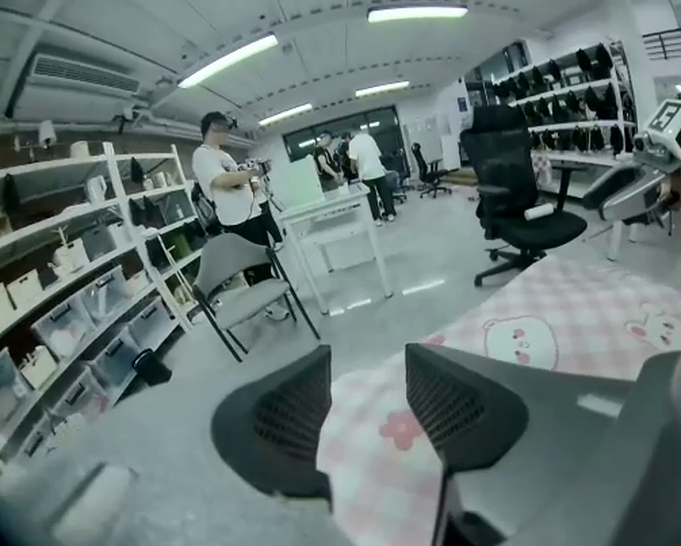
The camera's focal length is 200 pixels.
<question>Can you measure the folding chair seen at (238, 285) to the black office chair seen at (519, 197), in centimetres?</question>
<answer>306.0 centimetres.</answer>
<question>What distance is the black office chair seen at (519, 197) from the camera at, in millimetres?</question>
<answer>993 millimetres.</answer>
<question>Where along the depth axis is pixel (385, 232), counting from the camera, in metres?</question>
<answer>2.757 metres.</answer>
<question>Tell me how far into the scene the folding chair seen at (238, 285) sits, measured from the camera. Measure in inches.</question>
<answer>102.7 inches.</answer>
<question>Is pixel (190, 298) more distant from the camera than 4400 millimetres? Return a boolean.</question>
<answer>False</answer>
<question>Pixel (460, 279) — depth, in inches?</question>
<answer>54.4 inches.</answer>
